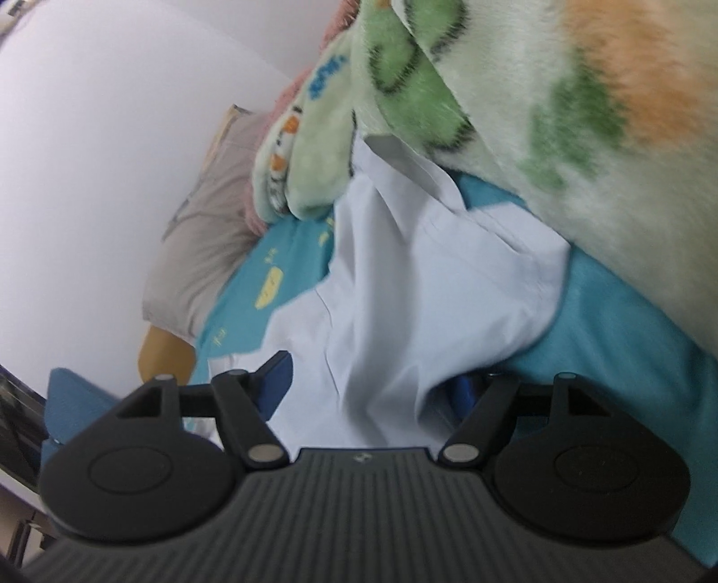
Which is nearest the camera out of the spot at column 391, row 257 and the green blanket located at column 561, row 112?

It's the green blanket located at column 561, row 112.

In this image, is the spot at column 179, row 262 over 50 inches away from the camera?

No.

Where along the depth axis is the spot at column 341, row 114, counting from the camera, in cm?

The spot at column 341, row 114 sits about 30.0 centimeters away.

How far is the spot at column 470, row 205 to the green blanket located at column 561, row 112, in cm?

approx 10.4 centimeters

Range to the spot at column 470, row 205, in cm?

About 17.7 centimeters from the camera.

